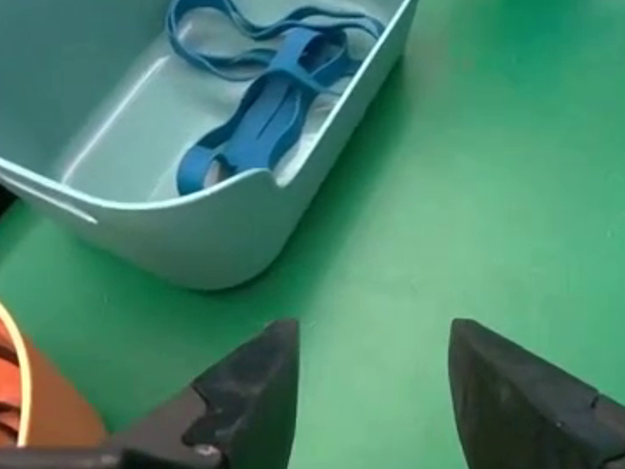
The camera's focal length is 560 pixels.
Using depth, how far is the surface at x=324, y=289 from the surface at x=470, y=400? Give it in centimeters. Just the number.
21.0

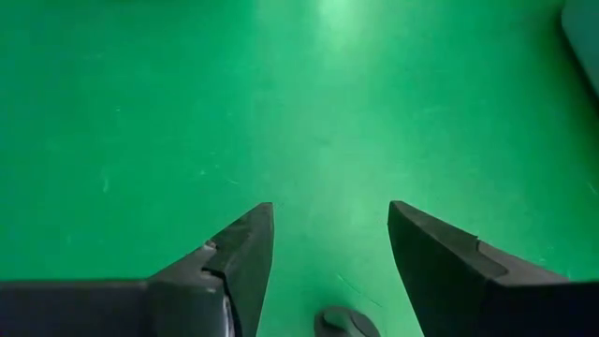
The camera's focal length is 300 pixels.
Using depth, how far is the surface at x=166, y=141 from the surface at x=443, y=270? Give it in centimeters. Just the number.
23.9

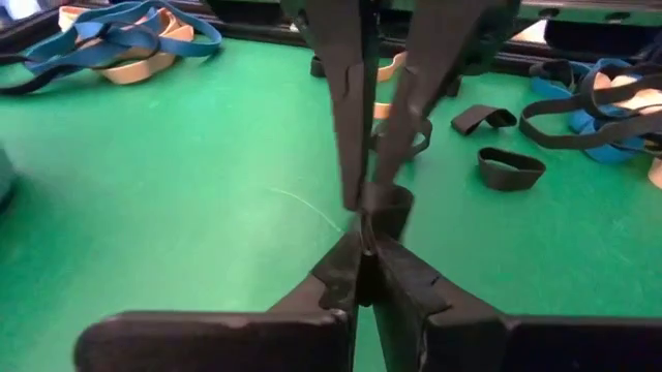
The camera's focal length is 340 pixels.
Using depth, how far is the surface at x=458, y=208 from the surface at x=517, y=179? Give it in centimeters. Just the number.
5.4

